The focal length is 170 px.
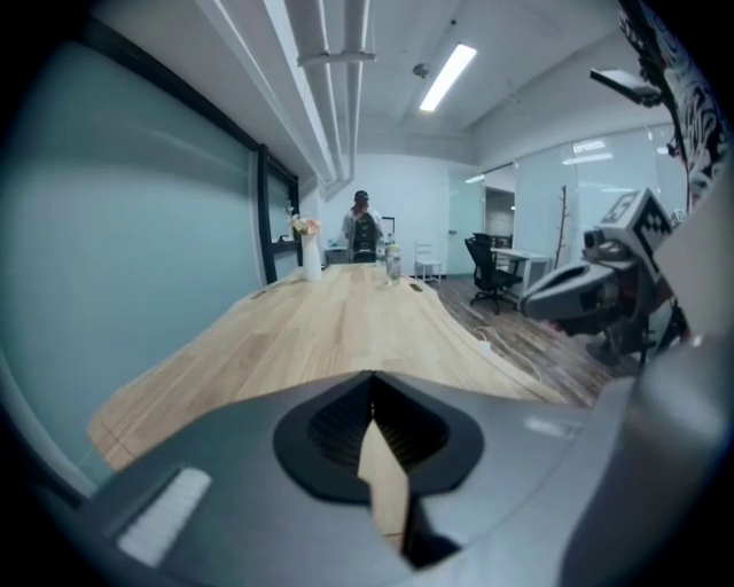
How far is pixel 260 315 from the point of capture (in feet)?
1.59

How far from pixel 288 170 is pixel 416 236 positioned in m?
2.54

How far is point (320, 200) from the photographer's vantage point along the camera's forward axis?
2.33 meters

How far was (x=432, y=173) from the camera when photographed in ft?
9.82

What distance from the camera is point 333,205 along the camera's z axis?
9.951ft

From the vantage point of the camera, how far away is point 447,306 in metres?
2.33

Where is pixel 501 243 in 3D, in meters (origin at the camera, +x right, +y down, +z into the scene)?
(2.650, -0.909, 2.934)

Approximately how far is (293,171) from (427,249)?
9.044ft

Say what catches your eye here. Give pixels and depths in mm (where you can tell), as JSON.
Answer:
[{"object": "long tabletop", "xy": [333, 328], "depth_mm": 418}, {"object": "person", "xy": [362, 228]}]

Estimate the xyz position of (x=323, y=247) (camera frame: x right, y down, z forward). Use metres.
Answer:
(-0.743, -0.679, 2.720)

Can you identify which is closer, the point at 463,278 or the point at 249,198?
the point at 249,198

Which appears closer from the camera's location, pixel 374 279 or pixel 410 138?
pixel 374 279

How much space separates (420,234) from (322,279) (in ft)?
9.57

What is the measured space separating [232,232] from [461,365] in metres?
1.37

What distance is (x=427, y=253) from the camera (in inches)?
135.81

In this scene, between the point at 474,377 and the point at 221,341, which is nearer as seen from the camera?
the point at 474,377

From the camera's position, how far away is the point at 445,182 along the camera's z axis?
3055mm

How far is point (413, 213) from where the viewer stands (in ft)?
10.49
